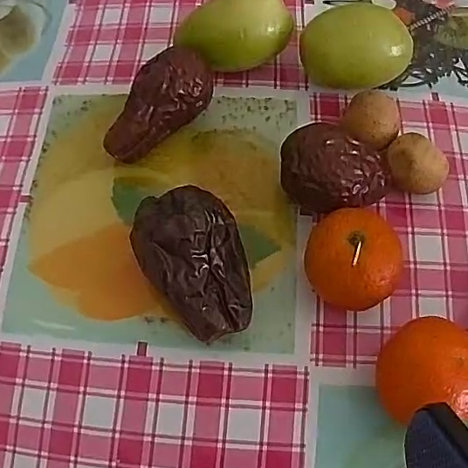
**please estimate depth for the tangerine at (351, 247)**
Approx. 16.9 cm.

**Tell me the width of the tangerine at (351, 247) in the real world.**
Approx. 3.4 cm.

